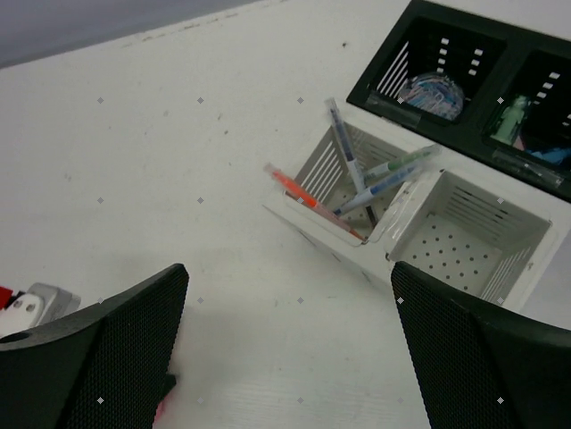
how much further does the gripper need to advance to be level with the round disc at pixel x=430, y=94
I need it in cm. The round disc at pixel x=430, y=94: 21.4 cm.
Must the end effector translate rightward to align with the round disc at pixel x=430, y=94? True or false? true
